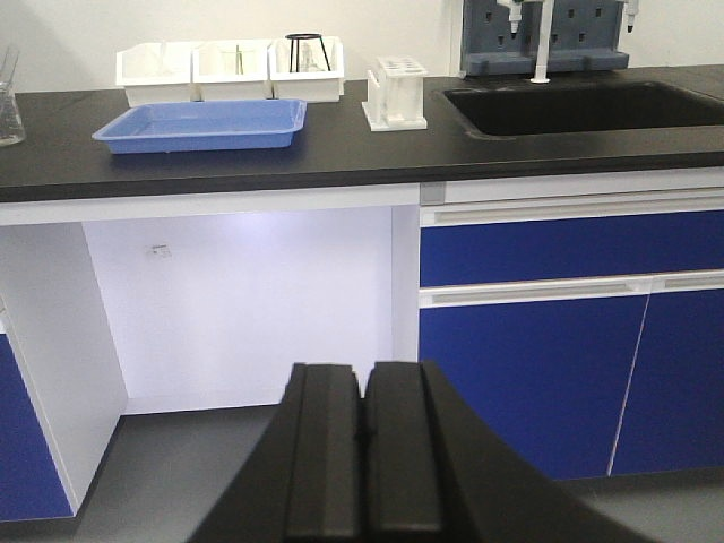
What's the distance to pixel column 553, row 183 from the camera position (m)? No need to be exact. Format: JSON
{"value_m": 0.8}

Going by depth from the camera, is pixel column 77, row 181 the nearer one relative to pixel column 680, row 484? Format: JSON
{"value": true}

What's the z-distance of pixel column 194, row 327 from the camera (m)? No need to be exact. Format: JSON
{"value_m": 1.3}

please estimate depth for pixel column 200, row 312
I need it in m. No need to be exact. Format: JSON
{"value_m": 1.3}

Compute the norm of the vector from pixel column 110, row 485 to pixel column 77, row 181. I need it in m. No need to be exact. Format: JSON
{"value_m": 0.8}

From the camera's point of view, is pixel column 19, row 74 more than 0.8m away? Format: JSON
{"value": true}

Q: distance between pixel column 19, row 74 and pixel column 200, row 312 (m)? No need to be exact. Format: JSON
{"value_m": 0.7}

